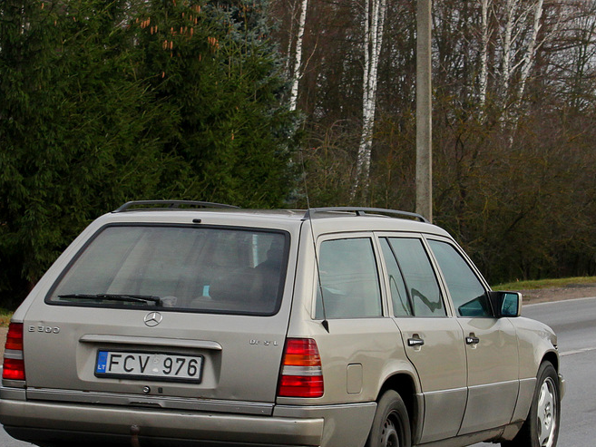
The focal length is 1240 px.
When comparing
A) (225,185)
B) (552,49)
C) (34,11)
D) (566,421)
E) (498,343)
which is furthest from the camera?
(552,49)

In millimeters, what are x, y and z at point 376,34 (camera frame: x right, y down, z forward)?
(2838, -6789, 44642)

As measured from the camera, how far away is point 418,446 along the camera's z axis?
697 centimetres

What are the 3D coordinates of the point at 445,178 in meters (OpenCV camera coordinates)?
(4.13, -1.27, 34.76)

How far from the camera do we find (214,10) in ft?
107

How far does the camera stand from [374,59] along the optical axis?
1708 inches

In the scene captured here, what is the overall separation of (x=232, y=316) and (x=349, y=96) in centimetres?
4928

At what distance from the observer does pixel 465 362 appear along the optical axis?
7.42 meters

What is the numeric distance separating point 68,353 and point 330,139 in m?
29.6

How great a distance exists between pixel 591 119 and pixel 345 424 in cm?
3734

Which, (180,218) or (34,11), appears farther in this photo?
(34,11)

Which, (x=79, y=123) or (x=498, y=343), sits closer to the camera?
(x=498, y=343)

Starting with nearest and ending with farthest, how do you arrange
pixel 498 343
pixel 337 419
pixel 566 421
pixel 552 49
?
1. pixel 337 419
2. pixel 498 343
3. pixel 566 421
4. pixel 552 49

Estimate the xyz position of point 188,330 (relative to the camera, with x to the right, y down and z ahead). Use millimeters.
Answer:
(-543, 529, 6138)

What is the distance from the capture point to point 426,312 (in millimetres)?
7251

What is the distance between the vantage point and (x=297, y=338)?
6.06 meters

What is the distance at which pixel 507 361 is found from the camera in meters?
7.96

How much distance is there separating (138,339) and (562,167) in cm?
3092

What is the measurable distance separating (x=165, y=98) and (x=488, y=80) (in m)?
25.4

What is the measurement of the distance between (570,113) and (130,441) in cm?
3733

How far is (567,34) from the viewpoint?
5122cm

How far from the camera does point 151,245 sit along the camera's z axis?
6.63 metres

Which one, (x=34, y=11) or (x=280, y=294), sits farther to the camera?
(x=34, y=11)
